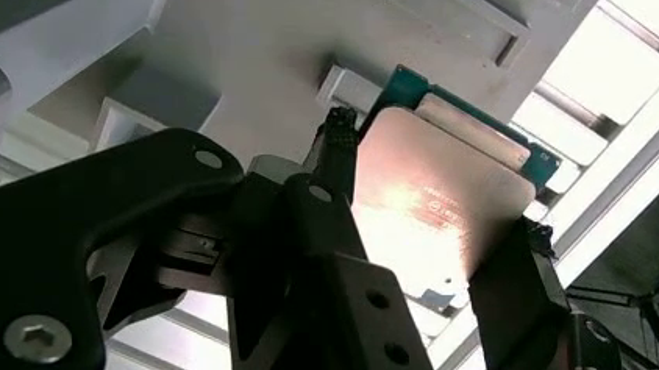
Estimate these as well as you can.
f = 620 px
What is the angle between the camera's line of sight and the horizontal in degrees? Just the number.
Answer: 60
